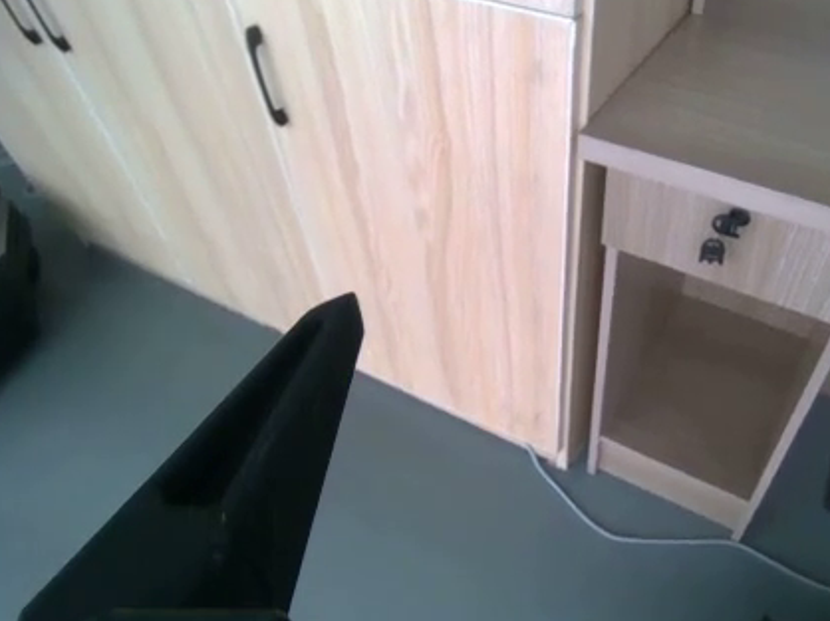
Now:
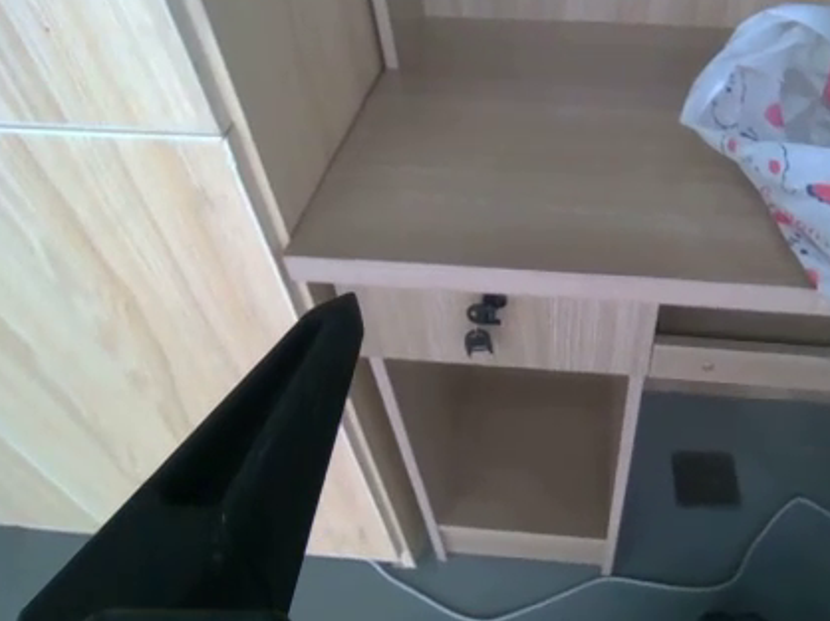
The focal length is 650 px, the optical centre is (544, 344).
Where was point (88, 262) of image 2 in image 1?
[430, 108]
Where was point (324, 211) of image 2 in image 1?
[618, 108]
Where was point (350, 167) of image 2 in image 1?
[644, 83]
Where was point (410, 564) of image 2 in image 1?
[562, 465]
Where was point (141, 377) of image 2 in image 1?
[426, 218]
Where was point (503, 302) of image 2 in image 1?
[746, 220]
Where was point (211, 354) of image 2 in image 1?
[487, 210]
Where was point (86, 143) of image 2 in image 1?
[472, 8]
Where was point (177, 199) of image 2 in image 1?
[518, 67]
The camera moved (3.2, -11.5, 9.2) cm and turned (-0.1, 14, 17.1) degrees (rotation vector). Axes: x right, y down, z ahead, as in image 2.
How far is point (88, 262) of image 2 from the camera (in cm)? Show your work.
In image 1: (430, 108)
Lens distortion: small
With the camera's turn undone = (430, 108) rotated by (0.1, -14, -17.1) degrees = (184, 158)
Disparity in y = 158 − 262 = -104 px
Pixels from centre = 158 − 344 = -186 px
Depth = (focal length × move down − pixels from centre × move ahead) / disparity = (650 × (-11.5) − (-186) × 9.2) / (-104) = (-7475 − (-1711.2)) / (-104) = -5763.8 / (-104) = 55.4 cm
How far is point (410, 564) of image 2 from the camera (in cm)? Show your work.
In image 1: (562, 465)
Lens distortion: small
With the camera's turn undone = (562, 465) rotated by (0.1, -14, -17.1) degrees = (439, 479)
Disparity in y = 479 − 564 = -85 px
Pixels from centre = 479 − 344 = 135 px
Depth = (focal length × move down − pixels from centre × move ahead) / disparity = (650 × (-11.5) − 135 × 9.2) / (-85) = (-7475 − 1242) / (-85) = -8717 / (-85) = 102.6 cm
